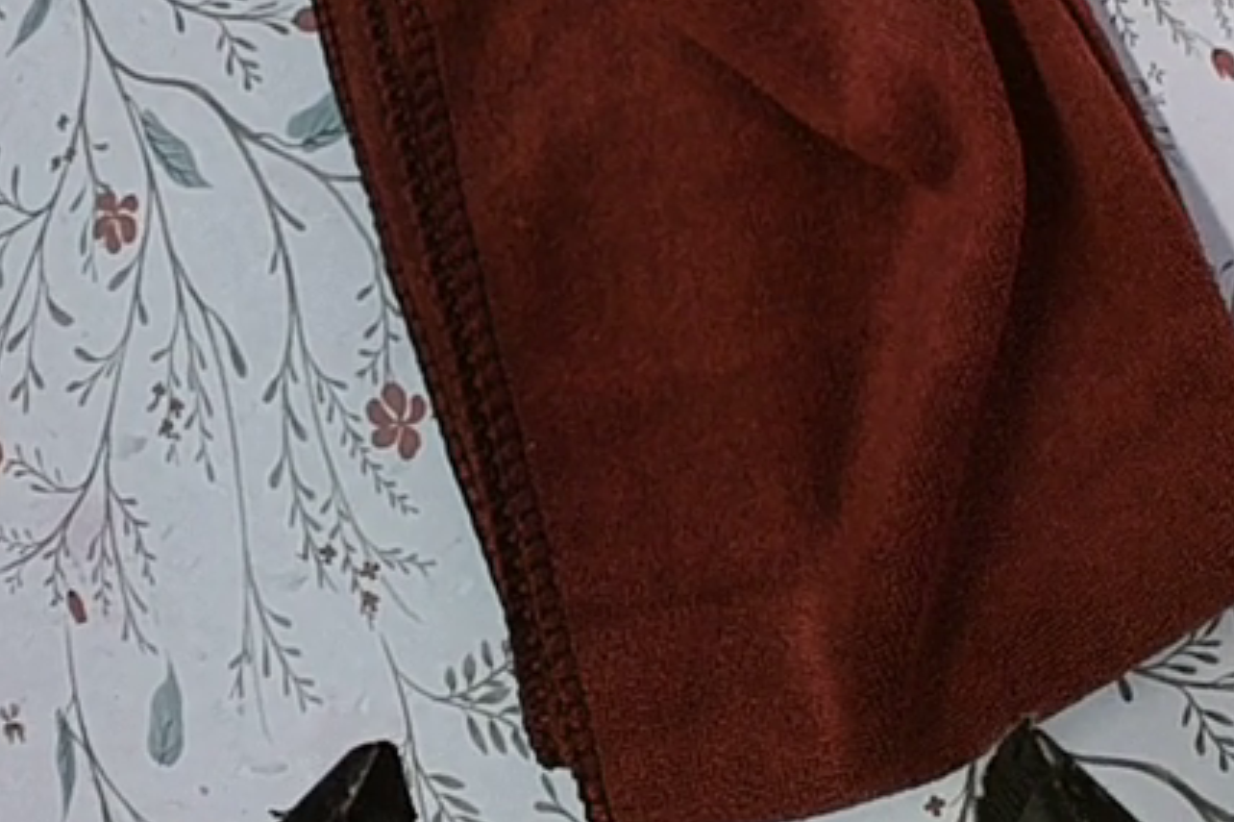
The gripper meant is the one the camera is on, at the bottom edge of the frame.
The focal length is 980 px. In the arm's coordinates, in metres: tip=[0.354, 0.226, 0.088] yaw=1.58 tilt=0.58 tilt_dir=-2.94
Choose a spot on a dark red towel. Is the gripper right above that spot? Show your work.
Dark red towel: at (863, 425)
Spot straight below the gripper: (743, 646)
Error right in the picture ≈ 0.020 m
Error up in the picture ≈ 0.037 m
Picture right, in the arm's axes = (cos(yaw), sin(yaw)) = (cos(1.58), sin(1.58)) = (-0.009, 1.000)
Picture up, in the arm's axes = (-sin(yaw), cos(yaw)) = (-1.000, -0.009)
Move = error right × picture right + error up × picture up = 0.020 × (-0.009, 1.000) + 0.037 × (-1.000, -0.009) = (-0.037, 0.020) m
New position = tip + move = (0.354, 0.226) + (-0.037, 0.020) = (0.317, 0.246) m
Length of the move = √((-0.037)² + 0.020²) = 0.042 m
Lined up (within 0.02 m)? 0.042 ≥ 0.02, so no
